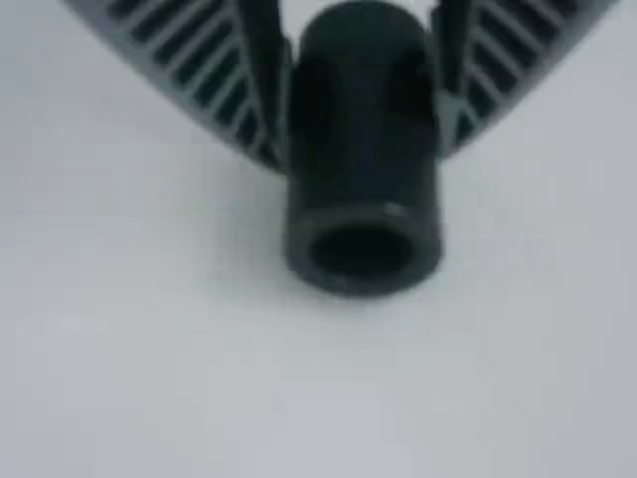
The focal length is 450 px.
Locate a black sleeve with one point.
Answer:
[362, 203]

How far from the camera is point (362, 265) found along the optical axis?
0.135m
